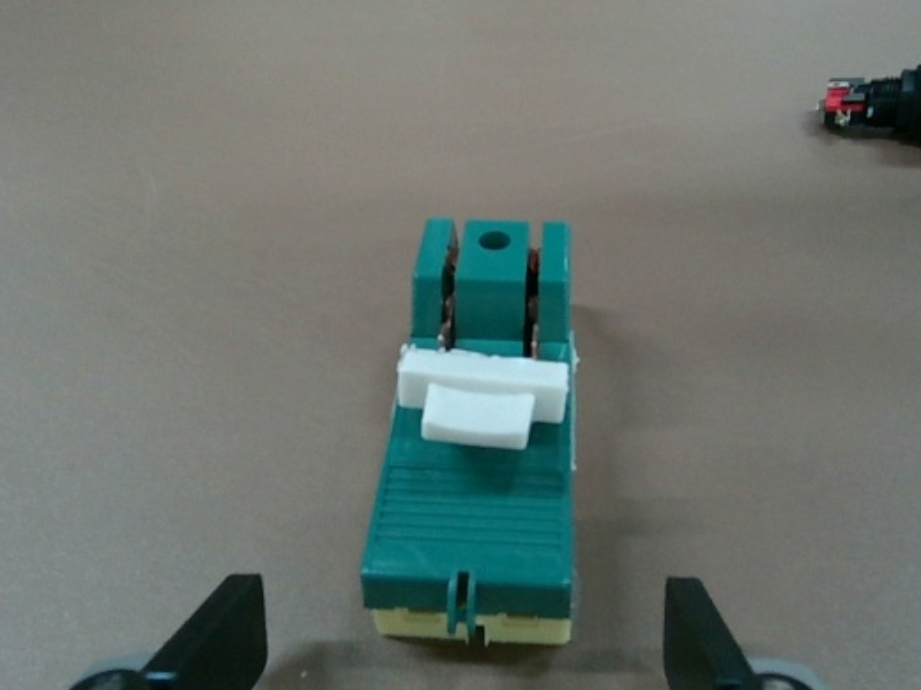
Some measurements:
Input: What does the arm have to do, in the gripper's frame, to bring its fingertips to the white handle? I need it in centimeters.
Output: Right: 0.5 cm; up: 5.4 cm; back: 1.2 cm
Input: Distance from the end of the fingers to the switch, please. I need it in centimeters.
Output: 5.1 cm
